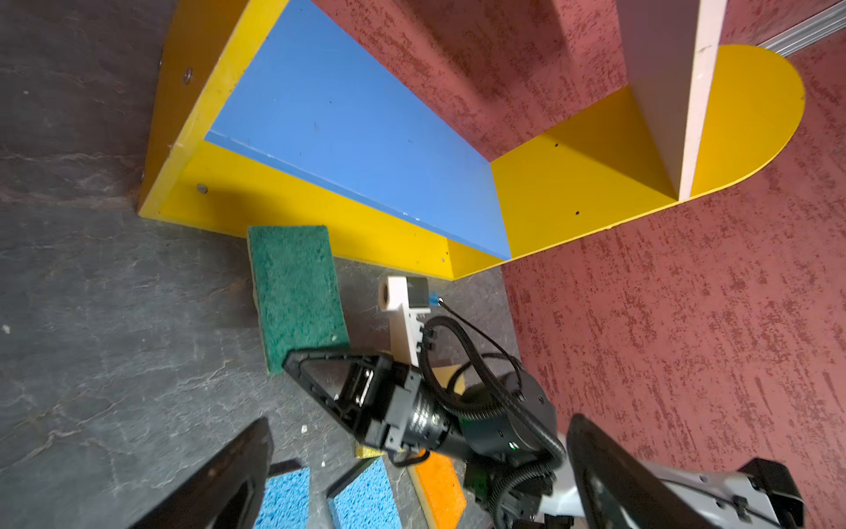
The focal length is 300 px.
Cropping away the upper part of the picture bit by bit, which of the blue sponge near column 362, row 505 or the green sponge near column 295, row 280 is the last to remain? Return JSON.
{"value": "the blue sponge"}

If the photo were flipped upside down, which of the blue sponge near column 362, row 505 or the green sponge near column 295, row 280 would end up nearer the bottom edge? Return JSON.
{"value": "the green sponge"}

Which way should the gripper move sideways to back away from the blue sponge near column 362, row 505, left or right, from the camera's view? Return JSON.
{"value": "right"}

